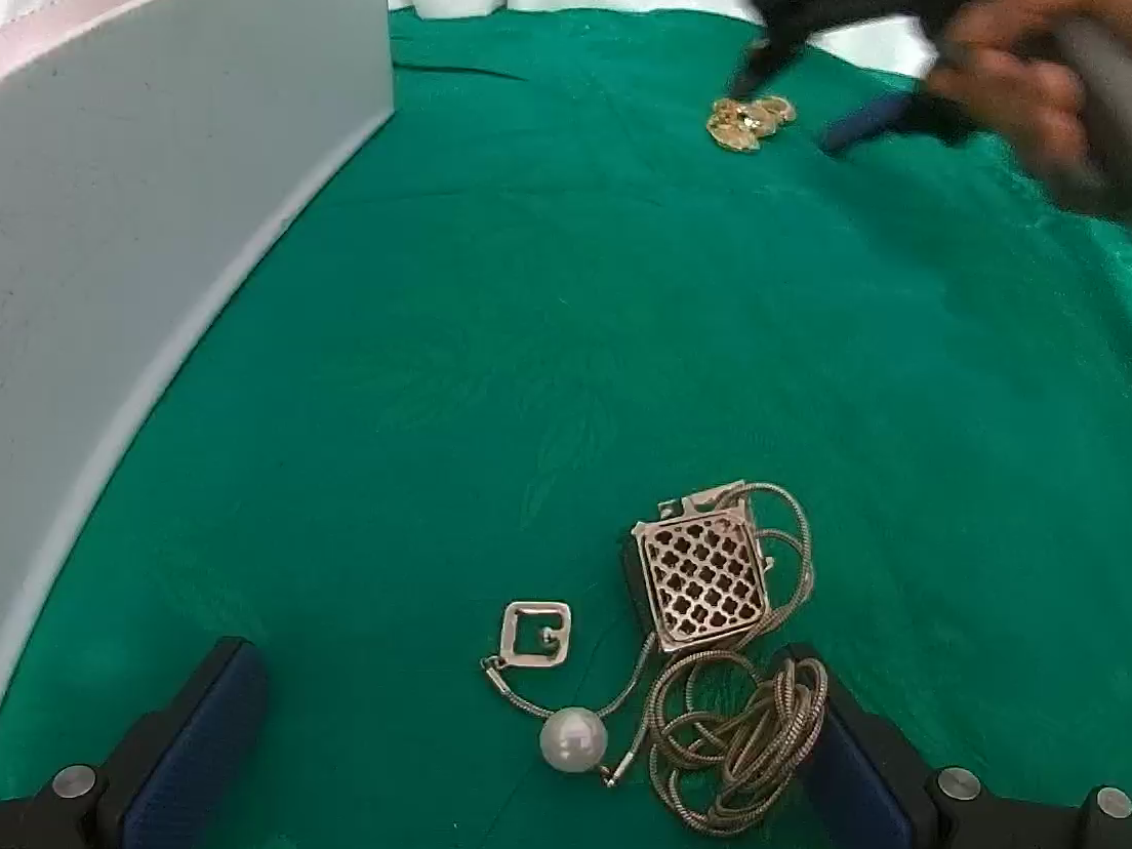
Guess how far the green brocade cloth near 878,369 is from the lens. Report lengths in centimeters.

About 15.8 cm.

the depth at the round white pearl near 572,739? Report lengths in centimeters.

About 9.7 cm.

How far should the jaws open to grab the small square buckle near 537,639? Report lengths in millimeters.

About 13 mm.

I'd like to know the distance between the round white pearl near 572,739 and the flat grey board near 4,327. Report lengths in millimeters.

About 133 mm.

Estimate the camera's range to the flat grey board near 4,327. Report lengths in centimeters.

About 9.4 cm.

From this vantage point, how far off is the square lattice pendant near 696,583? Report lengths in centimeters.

About 10.8 cm.

